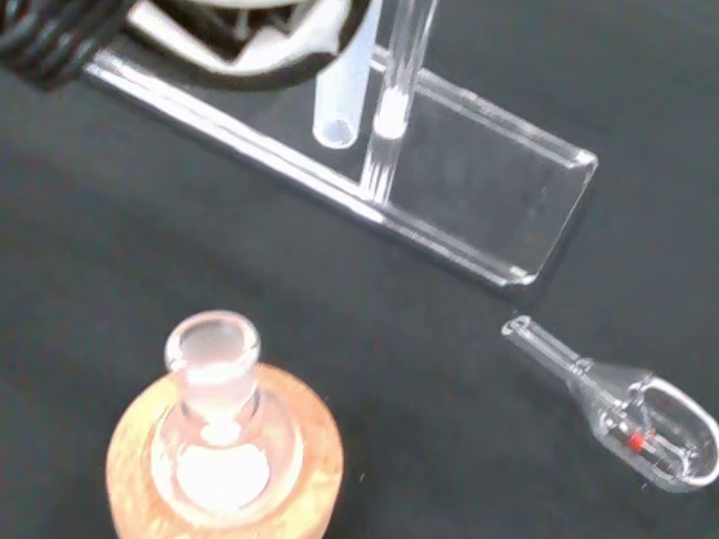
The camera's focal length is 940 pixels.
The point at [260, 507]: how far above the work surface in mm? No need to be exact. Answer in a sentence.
Its height is 36 millimetres.
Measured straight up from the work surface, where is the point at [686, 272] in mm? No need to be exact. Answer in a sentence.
It's 0 millimetres up.
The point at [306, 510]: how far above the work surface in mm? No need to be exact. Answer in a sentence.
It's 32 millimetres up.
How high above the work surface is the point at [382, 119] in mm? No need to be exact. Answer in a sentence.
Its height is 16 millimetres.
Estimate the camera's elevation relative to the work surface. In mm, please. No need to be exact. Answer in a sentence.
It's 332 millimetres up.
